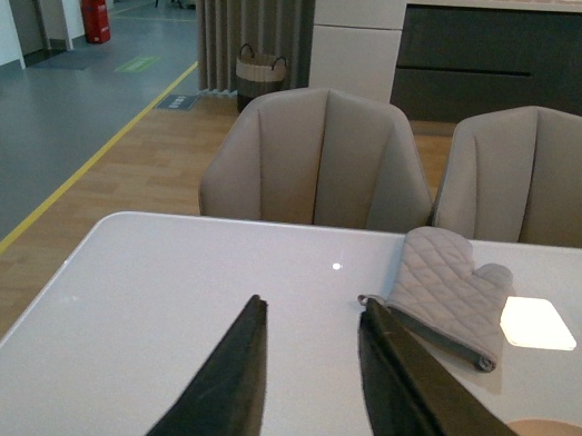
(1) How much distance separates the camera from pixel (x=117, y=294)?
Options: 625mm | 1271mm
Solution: 625mm
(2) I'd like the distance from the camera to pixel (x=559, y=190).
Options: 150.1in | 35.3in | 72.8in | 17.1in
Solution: 35.3in
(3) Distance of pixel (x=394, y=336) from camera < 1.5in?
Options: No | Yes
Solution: No
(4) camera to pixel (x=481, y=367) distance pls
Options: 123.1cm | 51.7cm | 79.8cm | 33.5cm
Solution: 51.7cm
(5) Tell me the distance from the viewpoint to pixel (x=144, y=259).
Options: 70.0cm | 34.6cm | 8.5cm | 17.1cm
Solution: 70.0cm
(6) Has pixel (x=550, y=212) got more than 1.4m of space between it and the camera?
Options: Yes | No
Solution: No
